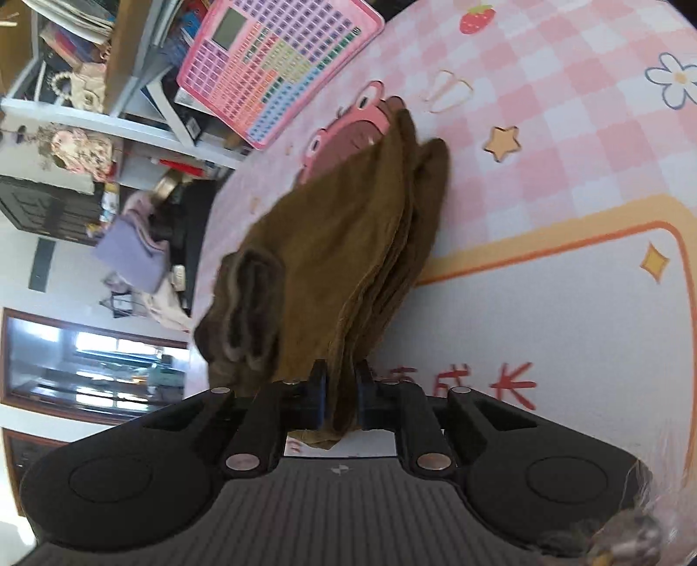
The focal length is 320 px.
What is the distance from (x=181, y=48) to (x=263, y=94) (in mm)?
211

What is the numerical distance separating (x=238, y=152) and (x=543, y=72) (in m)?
0.616

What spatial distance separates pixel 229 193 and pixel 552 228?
0.640 meters

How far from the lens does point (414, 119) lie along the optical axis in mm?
224

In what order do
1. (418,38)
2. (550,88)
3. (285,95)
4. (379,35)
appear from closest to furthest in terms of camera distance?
(550,88)
(418,38)
(379,35)
(285,95)

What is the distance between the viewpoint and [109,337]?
227.9cm

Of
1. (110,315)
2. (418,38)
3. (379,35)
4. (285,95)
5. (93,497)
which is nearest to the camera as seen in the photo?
(93,497)

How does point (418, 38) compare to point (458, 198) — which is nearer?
point (458, 198)

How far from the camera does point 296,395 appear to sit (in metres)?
0.094

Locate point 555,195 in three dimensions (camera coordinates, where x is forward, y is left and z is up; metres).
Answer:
(0.130, -0.108, 0.047)

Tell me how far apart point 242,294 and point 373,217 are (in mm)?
158

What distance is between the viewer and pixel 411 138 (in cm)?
18.8

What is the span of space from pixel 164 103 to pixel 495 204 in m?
0.568

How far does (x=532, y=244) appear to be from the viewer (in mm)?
139

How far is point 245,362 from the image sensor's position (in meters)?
0.301

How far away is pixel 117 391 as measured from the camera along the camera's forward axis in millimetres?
2755

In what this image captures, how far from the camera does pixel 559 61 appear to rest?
0.123 metres

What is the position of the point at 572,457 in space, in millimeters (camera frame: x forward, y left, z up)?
(49, -50, -35)

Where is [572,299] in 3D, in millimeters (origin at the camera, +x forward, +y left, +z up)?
(118, -105, -4)

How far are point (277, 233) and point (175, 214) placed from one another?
0.643 m

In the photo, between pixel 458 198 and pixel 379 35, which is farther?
pixel 379 35

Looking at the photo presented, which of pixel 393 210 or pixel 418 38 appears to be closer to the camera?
pixel 393 210

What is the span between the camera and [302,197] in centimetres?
28.7
